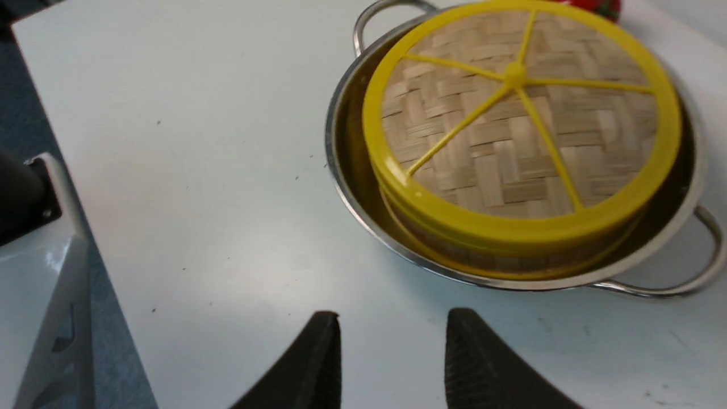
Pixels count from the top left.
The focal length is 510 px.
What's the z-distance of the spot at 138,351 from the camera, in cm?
Looks like 41.9cm.
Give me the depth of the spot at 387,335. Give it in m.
0.399m from the camera.
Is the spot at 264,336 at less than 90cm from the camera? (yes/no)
Yes.
